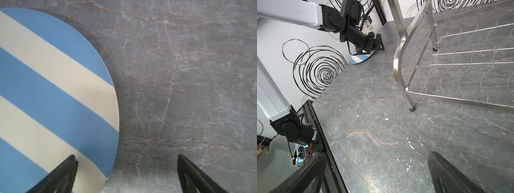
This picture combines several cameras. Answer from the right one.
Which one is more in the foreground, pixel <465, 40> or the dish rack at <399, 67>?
dish rack at <399, 67>
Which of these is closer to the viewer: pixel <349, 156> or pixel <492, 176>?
pixel <492, 176>
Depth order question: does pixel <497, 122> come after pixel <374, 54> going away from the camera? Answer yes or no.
No
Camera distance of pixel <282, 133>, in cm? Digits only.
30.5
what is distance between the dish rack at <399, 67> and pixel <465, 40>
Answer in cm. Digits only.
27.9
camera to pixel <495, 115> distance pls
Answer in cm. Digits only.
22.3
